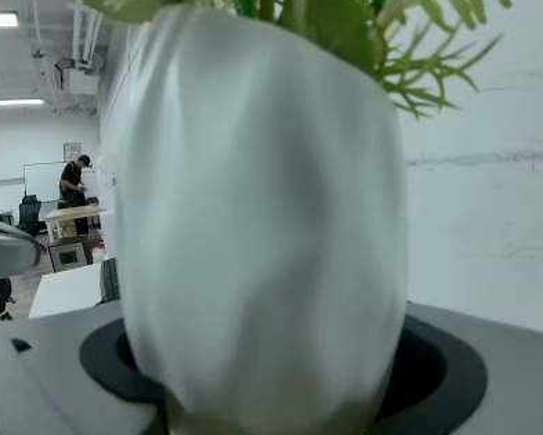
Is it the case that the point at (431, 289) lies farther from the camera than the point at (125, 84)?
[a] Yes
[b] No
Answer:
[b]
Next: the point at (93, 224) or the point at (406, 120), which is closer to the camera?
[a] the point at (93, 224)
[b] the point at (406, 120)
Answer:
[b]
Where along the depth axis is the point at (442, 124), counting from the camera?
[a] 25.3 cm
[b] 13.0 cm
[c] 96.7 cm
[d] 49.5 cm
Answer:
[a]
Which one's further back, the point at (89, 102) or the point at (420, 279)?
[a] the point at (89, 102)
[b] the point at (420, 279)
Answer:
[a]
